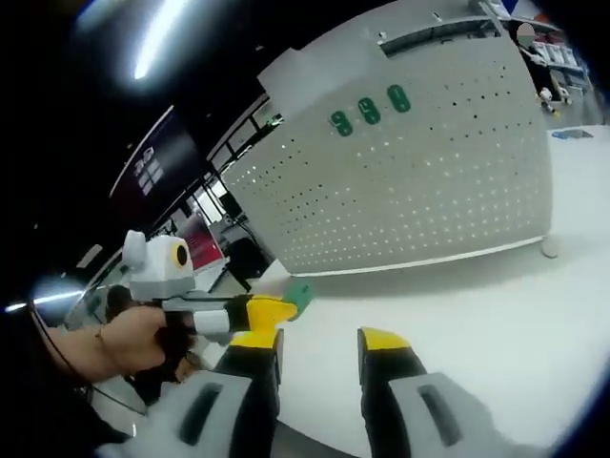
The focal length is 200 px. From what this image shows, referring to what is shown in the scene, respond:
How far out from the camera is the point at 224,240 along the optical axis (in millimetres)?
3396

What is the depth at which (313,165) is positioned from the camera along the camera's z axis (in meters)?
0.365

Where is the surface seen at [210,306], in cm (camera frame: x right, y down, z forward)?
(-9.7, 6.6, 15.7)

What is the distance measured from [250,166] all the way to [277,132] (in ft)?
0.403

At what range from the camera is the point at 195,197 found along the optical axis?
551.9 cm

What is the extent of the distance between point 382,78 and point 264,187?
1.122 ft

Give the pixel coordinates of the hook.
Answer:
[299,294]

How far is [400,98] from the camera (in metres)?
0.227

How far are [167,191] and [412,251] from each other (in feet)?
2.798

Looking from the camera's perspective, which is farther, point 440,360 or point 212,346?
point 212,346

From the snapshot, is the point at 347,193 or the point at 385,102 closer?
the point at 385,102

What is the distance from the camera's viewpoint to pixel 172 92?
156.6 centimetres

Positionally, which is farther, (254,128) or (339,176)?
(254,128)

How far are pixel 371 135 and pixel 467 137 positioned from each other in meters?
0.156

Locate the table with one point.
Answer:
(496, 316)

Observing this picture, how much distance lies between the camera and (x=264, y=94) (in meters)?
3.154

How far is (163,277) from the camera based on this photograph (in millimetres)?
149

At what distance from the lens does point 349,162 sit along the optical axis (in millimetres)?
330

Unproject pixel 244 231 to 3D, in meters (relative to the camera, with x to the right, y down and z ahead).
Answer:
(-1.067, -0.046, 2.848)
